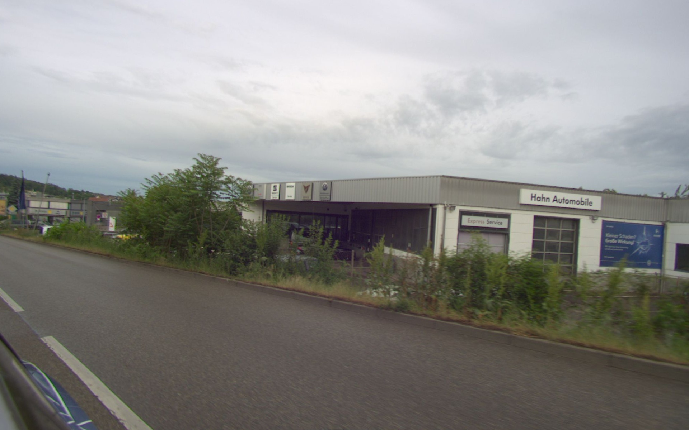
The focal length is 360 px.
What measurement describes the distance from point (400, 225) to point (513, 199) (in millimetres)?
6650

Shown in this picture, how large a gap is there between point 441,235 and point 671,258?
1480cm

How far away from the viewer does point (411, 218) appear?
69.5 ft

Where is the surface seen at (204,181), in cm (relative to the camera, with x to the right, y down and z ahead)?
(-407, -94, 1080)

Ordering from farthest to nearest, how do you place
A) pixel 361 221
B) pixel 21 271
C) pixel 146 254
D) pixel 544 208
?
pixel 361 221, pixel 544 208, pixel 146 254, pixel 21 271

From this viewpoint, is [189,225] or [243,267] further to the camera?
[189,225]

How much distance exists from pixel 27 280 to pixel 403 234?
56.9 ft

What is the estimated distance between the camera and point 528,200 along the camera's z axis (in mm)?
18804

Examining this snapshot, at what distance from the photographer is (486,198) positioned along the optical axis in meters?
18.4

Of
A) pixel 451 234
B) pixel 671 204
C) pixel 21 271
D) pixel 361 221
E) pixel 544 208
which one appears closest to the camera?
pixel 21 271

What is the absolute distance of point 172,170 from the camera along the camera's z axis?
38.5 ft

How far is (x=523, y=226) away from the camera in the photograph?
19.0 metres

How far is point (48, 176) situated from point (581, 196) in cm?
5087

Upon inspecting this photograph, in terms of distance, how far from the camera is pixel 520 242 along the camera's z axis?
1893 cm

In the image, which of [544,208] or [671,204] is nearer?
[544,208]

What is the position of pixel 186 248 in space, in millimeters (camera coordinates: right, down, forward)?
(-4996, 1102, 11692)

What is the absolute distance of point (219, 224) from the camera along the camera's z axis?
12.7 metres

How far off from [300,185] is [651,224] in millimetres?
21994

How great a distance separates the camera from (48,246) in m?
21.2

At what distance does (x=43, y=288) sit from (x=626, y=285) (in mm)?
11090

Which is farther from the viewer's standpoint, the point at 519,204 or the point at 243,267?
the point at 519,204

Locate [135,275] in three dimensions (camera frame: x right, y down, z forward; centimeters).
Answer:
(-587, 173, 1032)

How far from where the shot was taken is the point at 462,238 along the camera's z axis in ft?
60.5
